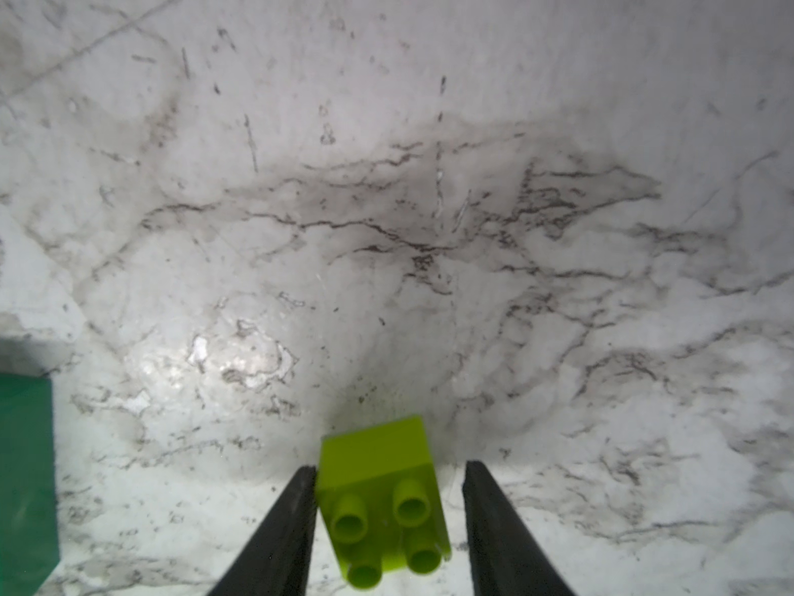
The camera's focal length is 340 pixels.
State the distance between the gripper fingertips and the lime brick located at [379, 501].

Around 1.0 centimetres.

